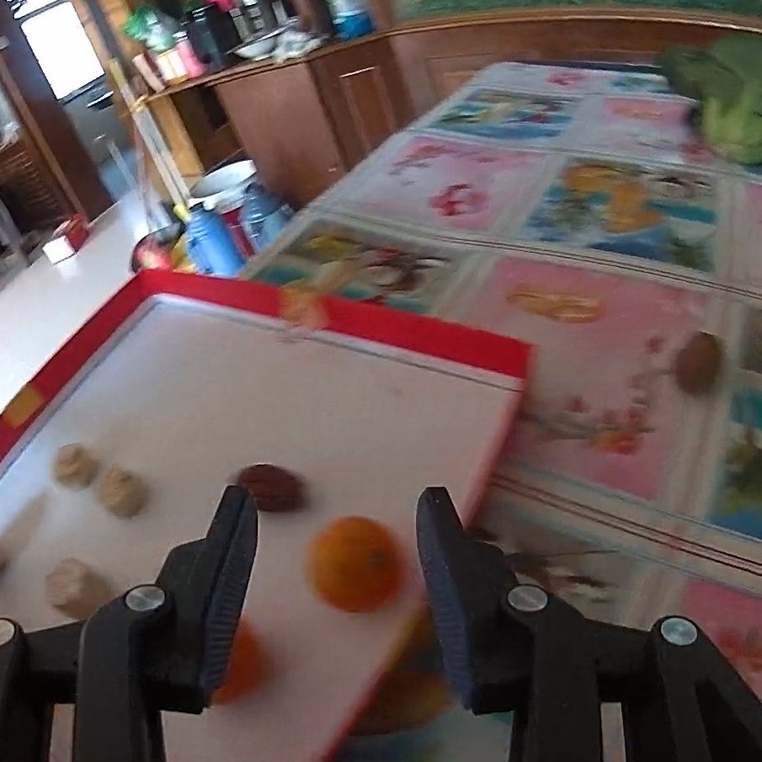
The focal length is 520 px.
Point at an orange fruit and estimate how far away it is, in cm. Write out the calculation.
Pixel: (353, 566)
Opposite edges: (306, 564), (401, 564)
Size in pixels = 401 − 306 = 95 px
Real size ≈ 3.0 cm
Distance = focal length × real size / size in pixels = 520 × 3.0 / 95 = 16.4 cm
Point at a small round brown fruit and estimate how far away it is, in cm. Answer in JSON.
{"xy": [700, 360], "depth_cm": 17.3}
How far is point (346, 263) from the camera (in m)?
0.324
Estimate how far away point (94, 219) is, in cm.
323.9
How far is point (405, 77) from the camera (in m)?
1.287
